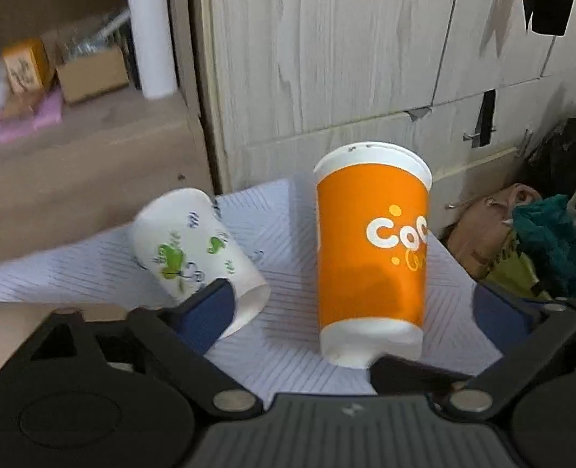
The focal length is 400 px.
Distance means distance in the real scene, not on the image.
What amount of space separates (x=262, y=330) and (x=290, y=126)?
15.58 inches

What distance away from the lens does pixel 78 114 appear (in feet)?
1.876

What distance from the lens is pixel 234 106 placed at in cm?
53.2

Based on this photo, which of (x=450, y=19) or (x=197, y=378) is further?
(x=450, y=19)

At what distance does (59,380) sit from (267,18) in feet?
1.588

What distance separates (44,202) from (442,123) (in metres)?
0.722

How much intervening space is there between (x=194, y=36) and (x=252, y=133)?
6.51 inches

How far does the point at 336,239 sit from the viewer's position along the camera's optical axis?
0.244m

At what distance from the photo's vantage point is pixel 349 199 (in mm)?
251

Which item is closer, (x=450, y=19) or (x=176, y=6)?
(x=176, y=6)

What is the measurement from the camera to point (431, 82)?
0.631m

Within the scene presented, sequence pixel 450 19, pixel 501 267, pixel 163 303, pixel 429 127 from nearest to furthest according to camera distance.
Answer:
pixel 163 303, pixel 450 19, pixel 429 127, pixel 501 267

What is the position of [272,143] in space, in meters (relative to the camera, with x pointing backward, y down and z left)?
(-0.604, -0.137, 0.024)

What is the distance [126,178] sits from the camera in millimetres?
579

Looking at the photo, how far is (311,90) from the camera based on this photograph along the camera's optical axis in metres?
0.557

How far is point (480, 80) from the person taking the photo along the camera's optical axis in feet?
2.214

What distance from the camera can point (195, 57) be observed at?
0.527 metres

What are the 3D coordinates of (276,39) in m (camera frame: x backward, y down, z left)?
(-0.476, -0.247, 0.021)

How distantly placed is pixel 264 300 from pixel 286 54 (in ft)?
1.200

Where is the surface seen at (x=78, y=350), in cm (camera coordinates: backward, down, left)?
(-7.7, 2.6, 4.7)

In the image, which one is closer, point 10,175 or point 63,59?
point 10,175

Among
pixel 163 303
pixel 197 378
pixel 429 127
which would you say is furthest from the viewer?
pixel 429 127

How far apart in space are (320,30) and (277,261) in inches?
13.60
